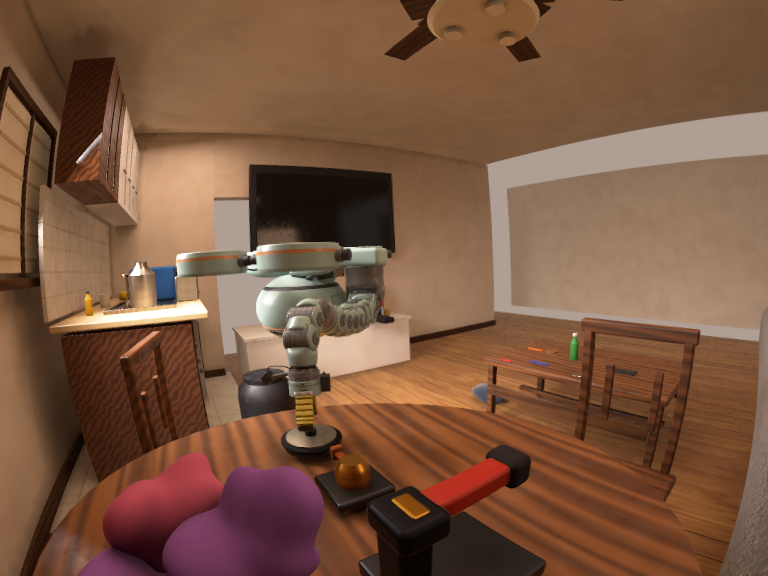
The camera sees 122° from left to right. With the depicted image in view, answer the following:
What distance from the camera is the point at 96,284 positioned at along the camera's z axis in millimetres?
2381

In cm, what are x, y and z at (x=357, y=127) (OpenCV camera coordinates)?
(-30.1, -182.1, 382.3)

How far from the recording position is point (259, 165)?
3.64 meters

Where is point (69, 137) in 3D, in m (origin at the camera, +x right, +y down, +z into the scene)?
(-1.672, -0.800, 1.287)

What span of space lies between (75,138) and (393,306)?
4048 millimetres

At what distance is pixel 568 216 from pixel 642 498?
712.3cm

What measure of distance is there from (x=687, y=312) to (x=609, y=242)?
1.97 m

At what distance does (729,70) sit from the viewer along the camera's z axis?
1581mm

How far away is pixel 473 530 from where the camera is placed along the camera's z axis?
40.6 cm

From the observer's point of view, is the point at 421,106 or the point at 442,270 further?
the point at 442,270

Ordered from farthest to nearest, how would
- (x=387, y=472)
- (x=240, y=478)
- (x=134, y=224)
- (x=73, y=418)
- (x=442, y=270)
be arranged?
(x=442, y=270), (x=134, y=224), (x=73, y=418), (x=387, y=472), (x=240, y=478)

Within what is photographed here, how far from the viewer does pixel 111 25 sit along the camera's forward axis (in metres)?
1.30

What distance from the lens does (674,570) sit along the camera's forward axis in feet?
0.84

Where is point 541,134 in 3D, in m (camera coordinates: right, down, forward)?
(1.989, -1.938, 3.991)

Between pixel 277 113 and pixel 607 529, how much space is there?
3.78 meters

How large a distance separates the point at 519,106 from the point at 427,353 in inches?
119.32

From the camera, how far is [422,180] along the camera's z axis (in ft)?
16.30

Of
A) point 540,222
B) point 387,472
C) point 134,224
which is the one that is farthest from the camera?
point 540,222

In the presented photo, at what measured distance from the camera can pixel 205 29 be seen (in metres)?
1.65

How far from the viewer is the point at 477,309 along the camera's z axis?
18.573ft

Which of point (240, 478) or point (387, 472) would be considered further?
point (387, 472)

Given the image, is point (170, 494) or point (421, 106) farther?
point (421, 106)

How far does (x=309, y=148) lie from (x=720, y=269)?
20.999 feet
